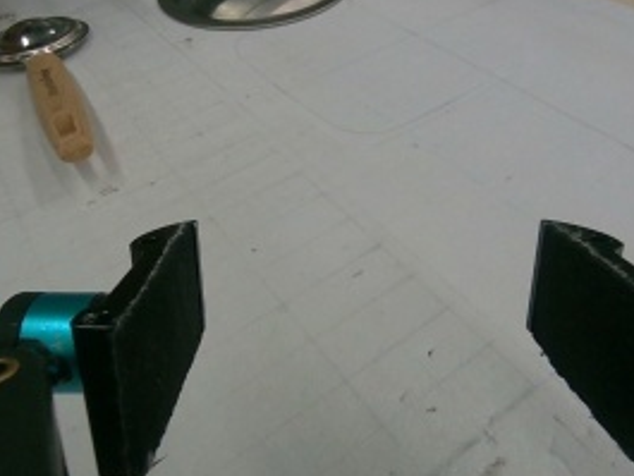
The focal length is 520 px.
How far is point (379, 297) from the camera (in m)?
0.197
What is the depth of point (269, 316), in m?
0.194
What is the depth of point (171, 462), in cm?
16.0
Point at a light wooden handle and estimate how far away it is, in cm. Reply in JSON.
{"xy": [61, 111], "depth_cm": 25.3}
